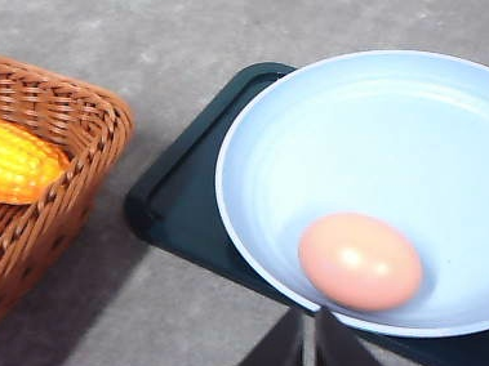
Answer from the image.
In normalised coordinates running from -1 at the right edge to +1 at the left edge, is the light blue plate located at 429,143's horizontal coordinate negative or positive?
Negative

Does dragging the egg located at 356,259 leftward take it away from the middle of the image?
No

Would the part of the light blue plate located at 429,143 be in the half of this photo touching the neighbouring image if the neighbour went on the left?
No

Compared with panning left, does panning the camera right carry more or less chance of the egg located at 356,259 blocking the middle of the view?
More

